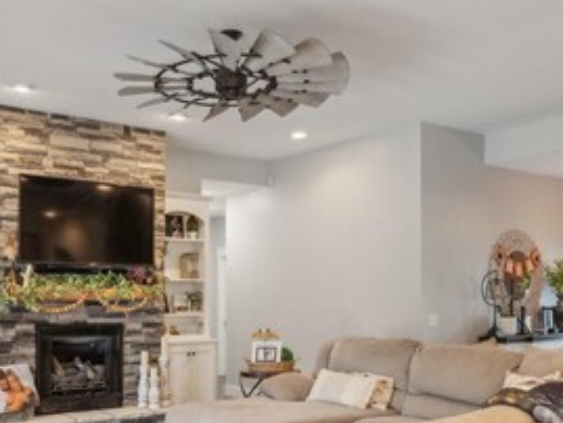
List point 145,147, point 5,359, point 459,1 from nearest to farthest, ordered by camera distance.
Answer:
point 459,1
point 5,359
point 145,147

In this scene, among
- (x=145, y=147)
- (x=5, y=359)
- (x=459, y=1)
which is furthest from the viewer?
(x=145, y=147)

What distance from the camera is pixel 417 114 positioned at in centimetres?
654

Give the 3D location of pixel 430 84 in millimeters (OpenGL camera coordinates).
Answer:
(1129, 954, -5701)

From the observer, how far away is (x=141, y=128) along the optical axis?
6.87 metres

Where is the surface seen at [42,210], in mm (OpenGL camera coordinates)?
(-2131, 5, -6081)

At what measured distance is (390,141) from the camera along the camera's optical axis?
7010mm

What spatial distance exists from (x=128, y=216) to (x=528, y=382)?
3.87 metres

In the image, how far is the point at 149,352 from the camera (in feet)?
21.8

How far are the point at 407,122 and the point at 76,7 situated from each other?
11.8 feet

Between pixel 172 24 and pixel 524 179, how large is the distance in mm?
4784

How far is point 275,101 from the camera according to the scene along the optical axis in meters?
4.39

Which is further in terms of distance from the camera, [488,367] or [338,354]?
[338,354]

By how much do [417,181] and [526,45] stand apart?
196cm

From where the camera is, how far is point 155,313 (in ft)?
22.2

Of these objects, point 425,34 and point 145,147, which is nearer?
point 425,34

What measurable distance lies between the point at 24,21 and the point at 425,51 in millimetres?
2627

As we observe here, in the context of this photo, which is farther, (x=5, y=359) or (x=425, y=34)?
(x=5, y=359)

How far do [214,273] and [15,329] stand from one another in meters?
5.29

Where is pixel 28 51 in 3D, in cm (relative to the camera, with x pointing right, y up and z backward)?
(-173, 108, -477)

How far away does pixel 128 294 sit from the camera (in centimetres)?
653

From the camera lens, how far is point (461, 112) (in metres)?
6.50

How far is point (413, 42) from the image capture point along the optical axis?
484cm
